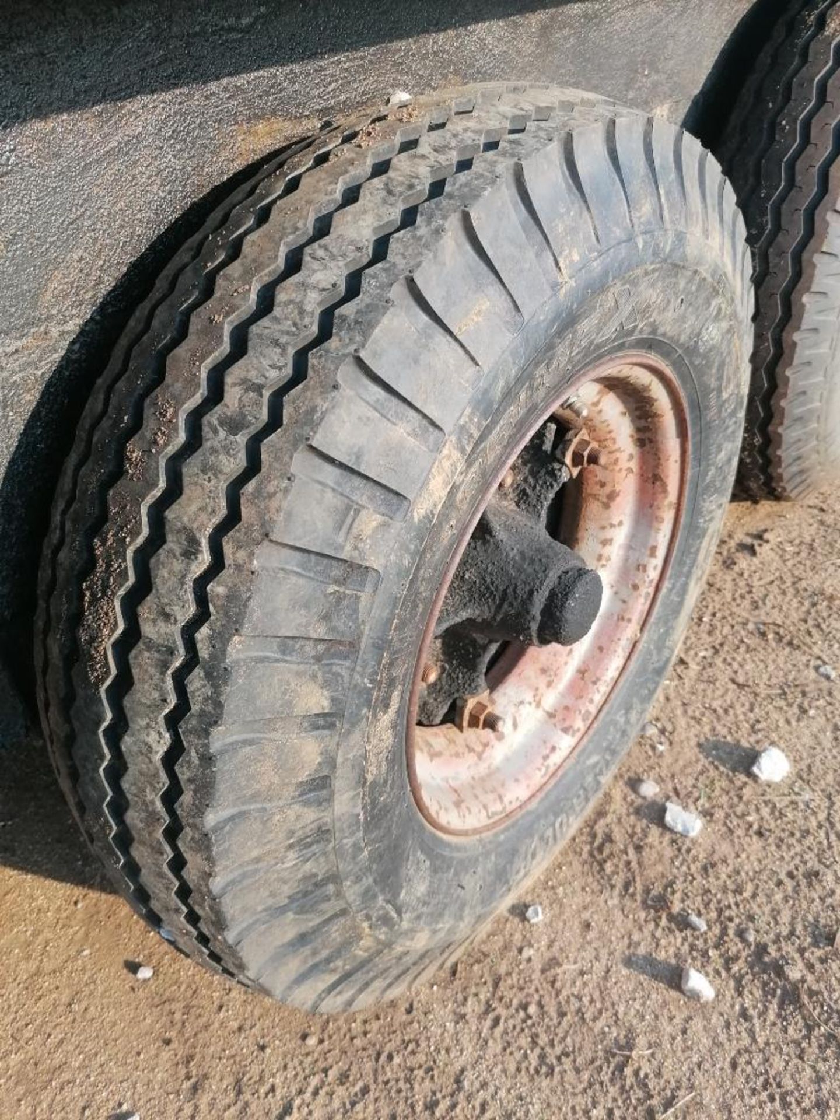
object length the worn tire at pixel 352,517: 0.74m
